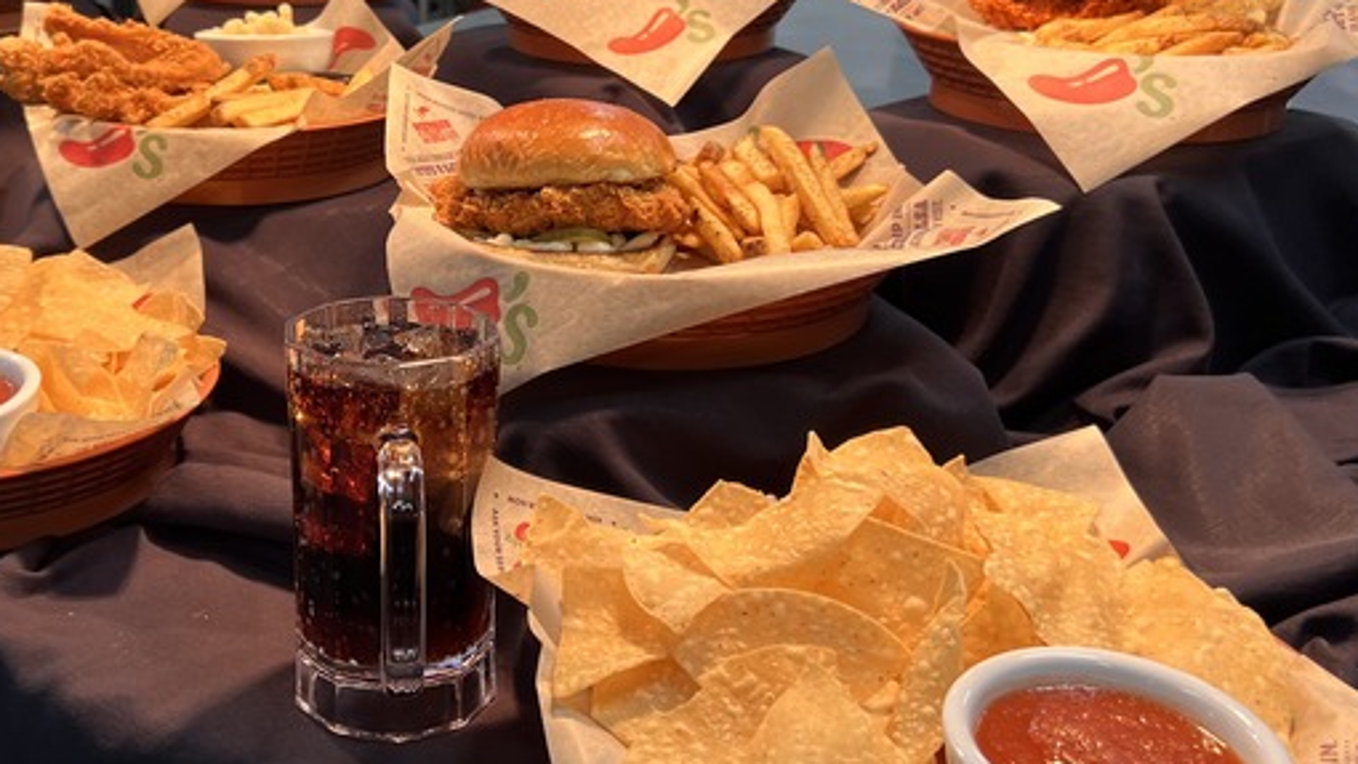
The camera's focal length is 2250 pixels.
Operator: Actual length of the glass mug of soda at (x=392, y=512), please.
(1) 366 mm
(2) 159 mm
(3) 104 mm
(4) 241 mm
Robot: 2
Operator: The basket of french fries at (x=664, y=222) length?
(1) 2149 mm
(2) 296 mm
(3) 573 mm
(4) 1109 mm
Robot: 2
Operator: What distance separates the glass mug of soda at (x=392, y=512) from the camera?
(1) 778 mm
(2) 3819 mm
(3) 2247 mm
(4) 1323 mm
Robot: 1
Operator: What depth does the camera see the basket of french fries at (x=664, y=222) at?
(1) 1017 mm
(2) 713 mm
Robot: 1
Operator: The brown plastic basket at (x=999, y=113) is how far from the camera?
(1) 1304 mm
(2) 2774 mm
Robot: 1
